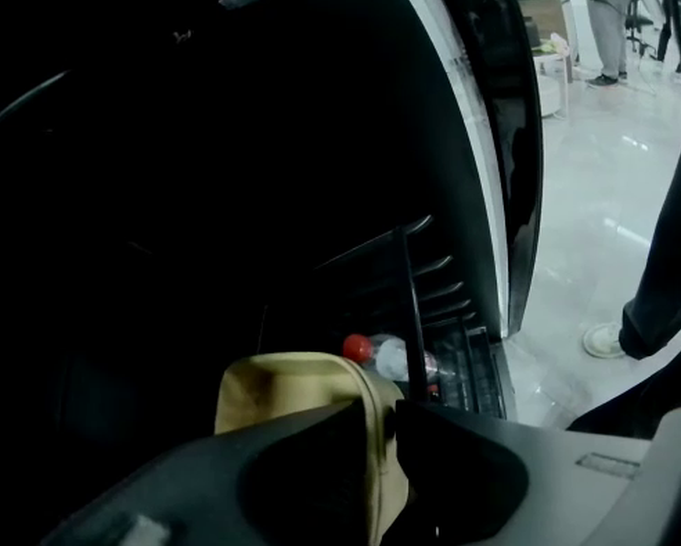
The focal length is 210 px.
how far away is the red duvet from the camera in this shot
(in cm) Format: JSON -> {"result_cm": null}
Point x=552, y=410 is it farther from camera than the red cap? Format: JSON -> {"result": true}
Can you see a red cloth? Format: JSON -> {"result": false}
